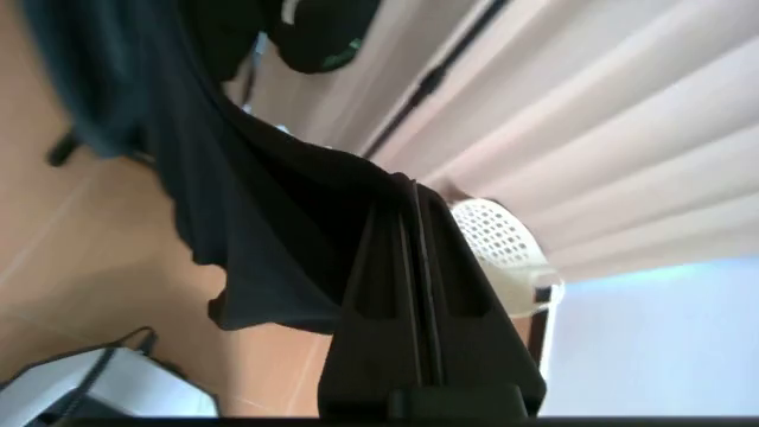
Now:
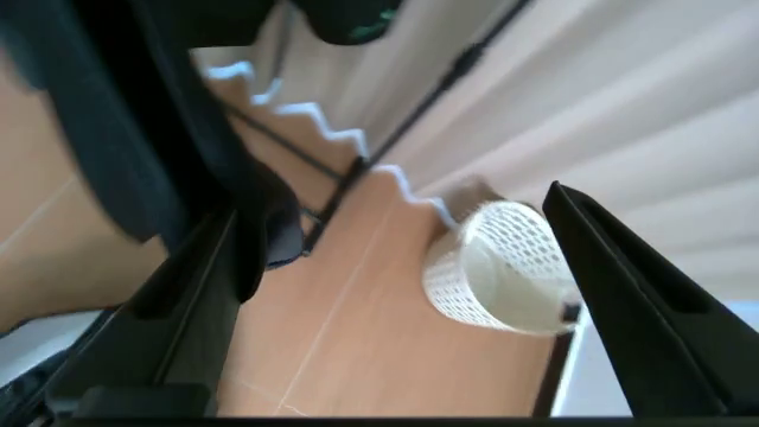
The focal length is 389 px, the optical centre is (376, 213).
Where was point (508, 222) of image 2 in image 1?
[477, 218]
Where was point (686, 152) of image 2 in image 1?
[620, 140]
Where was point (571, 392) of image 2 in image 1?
[552, 366]
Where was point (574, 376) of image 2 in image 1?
[553, 352]
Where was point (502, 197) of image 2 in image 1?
[469, 196]
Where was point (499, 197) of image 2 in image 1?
[467, 196]
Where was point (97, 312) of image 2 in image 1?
[103, 349]
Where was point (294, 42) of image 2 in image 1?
[264, 71]
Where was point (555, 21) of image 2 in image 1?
[500, 39]
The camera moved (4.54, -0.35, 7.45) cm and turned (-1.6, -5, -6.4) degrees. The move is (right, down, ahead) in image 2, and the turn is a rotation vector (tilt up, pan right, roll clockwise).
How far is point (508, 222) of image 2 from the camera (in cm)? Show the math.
Match in image 1: (477, 218)
Lens distortion: small
Without the rotation = (477, 218) rotated by (1.6, 5, 6.4) degrees = (513, 221)
Shift in x = 513 - 508 = 5 px, too small to triangulate
Depth by eye ≈ 131.0 cm
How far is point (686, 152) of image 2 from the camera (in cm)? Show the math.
Match in image 1: (620, 140)
Lens distortion: small
Without the rotation = (620, 140) rotated by (1.6, 5, 6.4) degrees = (679, 155)
Shift in x = 679 - 686 = -7 px, too small to triangulate
Depth by eye ≈ 76.6 cm
